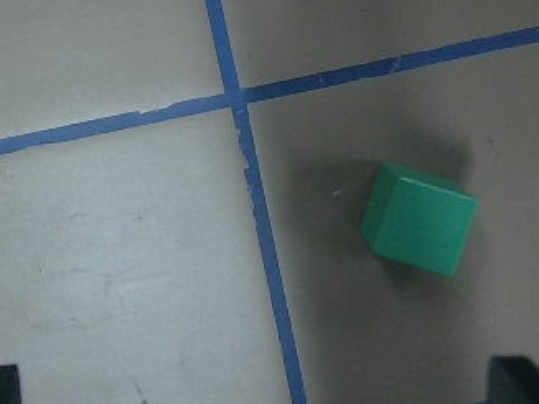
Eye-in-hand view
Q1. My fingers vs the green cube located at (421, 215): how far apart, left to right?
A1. 4.9 inches to the right, approximately.

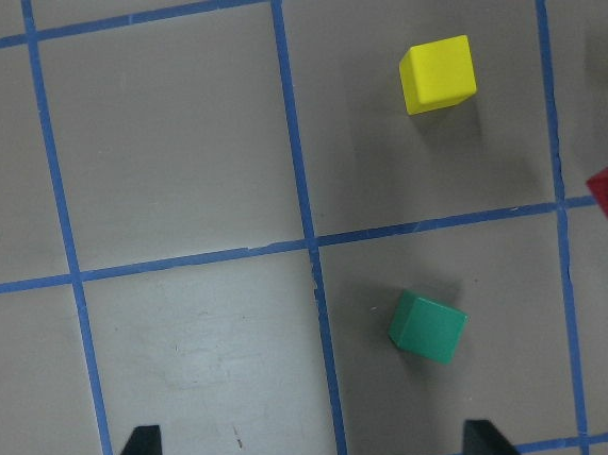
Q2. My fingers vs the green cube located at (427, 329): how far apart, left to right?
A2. 5.1 inches to the right, approximately.

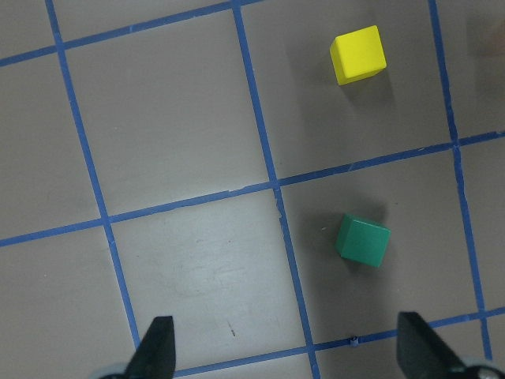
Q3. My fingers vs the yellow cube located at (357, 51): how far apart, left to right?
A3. 4.2 inches to the right, approximately.

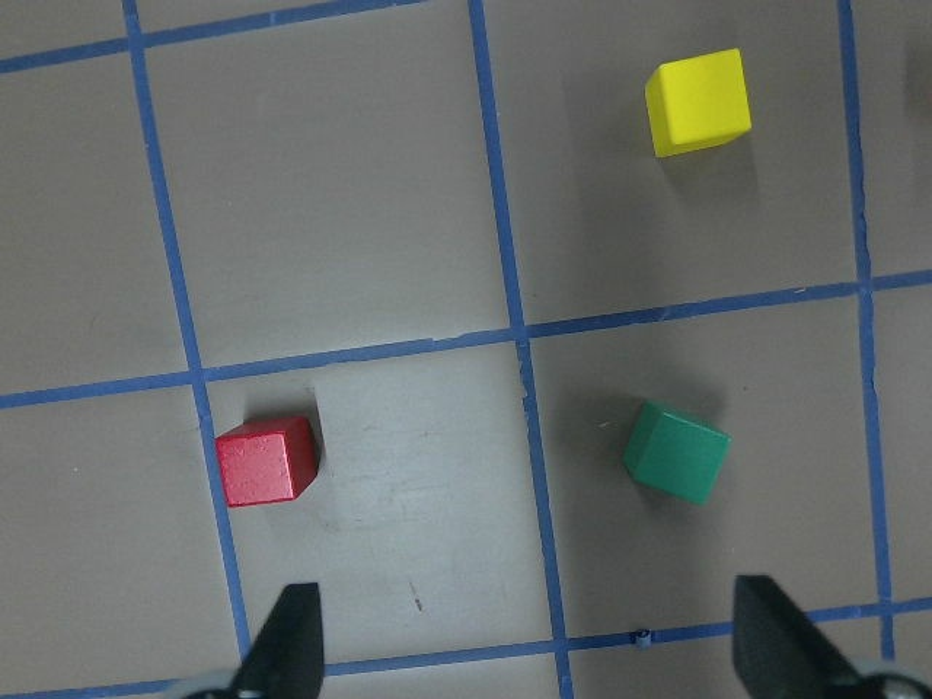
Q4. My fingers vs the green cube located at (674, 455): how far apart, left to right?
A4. 4.9 inches to the right, approximately.

